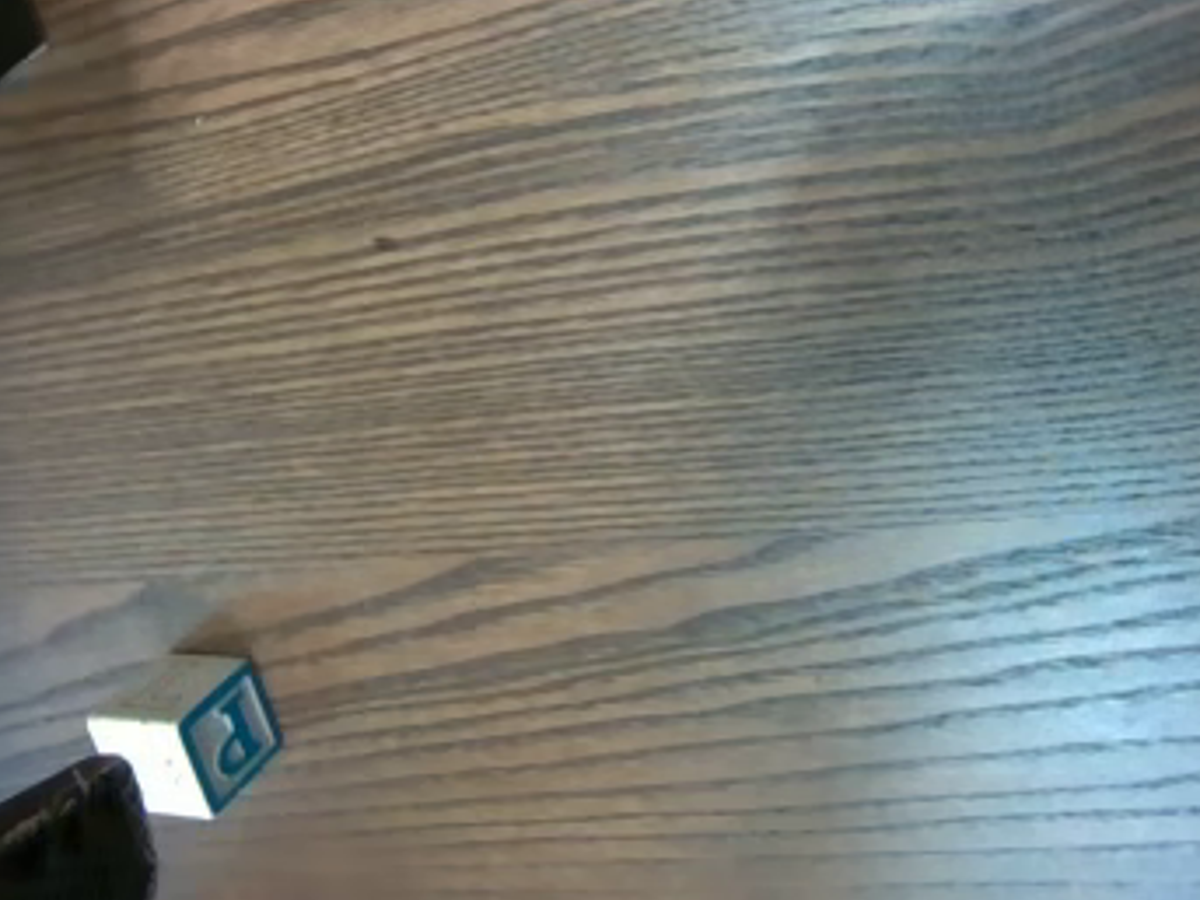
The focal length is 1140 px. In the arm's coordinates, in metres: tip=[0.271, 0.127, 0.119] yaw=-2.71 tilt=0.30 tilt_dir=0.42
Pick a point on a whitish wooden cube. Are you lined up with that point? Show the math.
Whitish wooden cube: at (190, 726)
Going straight down, the gripper lands at: (904, 318)
Gap right in the picture ≈ -0.163 m
Gap up in the picture ≈ -0.117 m
Picture right, in the arm's axes = (cos(yaw), sin(yaw)) = (cos(-2.71), sin(-2.71)) = (-0.908, -0.418)
Picture up, in the arm's axes = (-sin(yaw), cos(yaw)) = (0.418, -0.908)
Move = gap right × picture right + gap up × picture up = -0.163 × (-0.908, -0.418) + (-0.117) × (0.418, -0.908) = (0.099, 0.174) m
New position = tip + move = (0.271, 0.127) + (0.099, 0.174) = (0.370, 0.301) m
Length of the move = √(0.099² + 0.174²) = 0.200 m
Lined up (within 0.02 m)? 0.200 ≥ 0.02, so no
